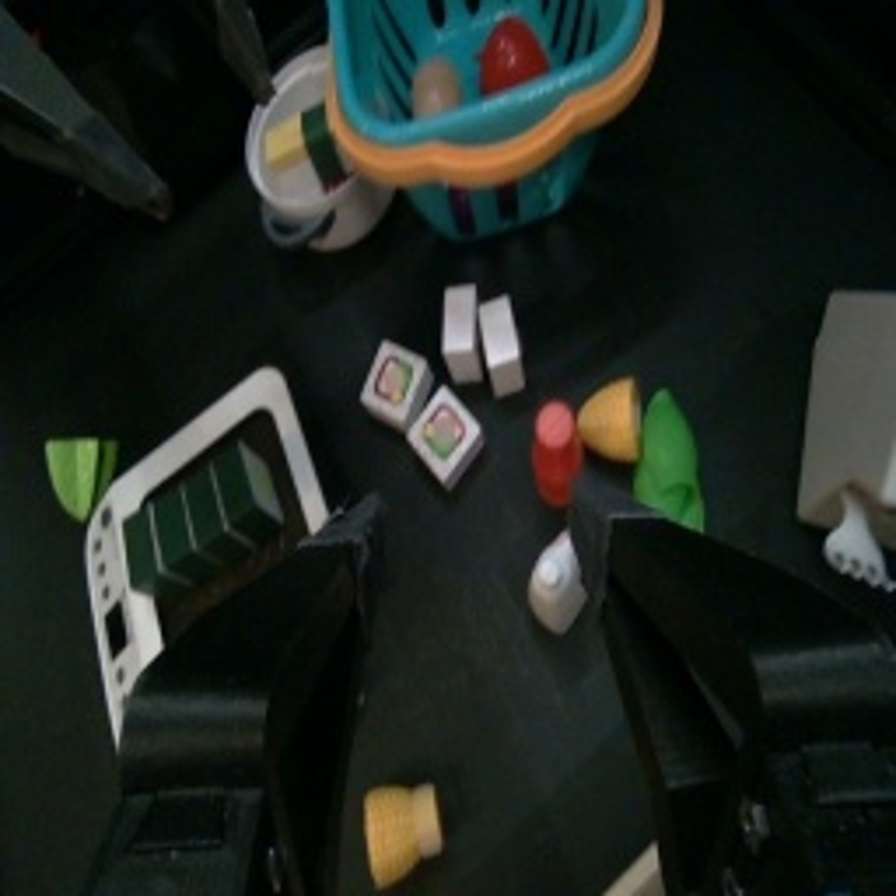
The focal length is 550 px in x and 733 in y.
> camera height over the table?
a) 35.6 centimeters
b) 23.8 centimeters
a
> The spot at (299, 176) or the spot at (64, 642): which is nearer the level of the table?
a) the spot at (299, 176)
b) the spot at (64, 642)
b
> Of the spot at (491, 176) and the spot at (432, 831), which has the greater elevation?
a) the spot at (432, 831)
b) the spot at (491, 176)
b
